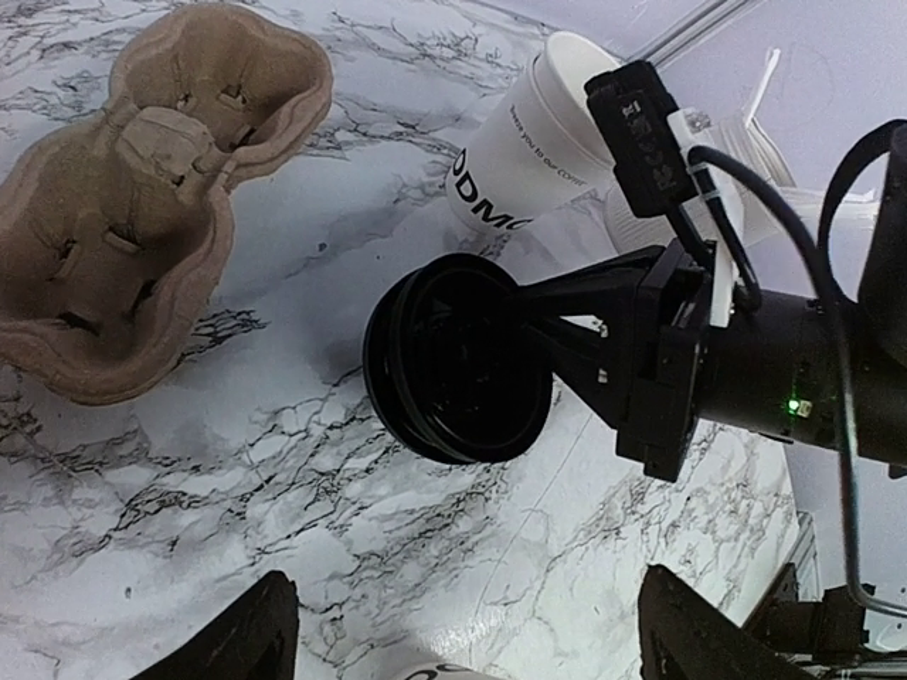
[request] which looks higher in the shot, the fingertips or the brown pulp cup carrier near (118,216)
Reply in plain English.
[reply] The brown pulp cup carrier near (118,216) is higher in the shot.
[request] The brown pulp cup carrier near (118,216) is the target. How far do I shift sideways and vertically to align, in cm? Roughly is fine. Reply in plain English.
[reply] 16 cm to the left and 7 cm up, then it's aligned.
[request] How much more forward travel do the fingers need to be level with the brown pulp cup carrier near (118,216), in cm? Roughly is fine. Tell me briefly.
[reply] The brown pulp cup carrier near (118,216): 12 cm.
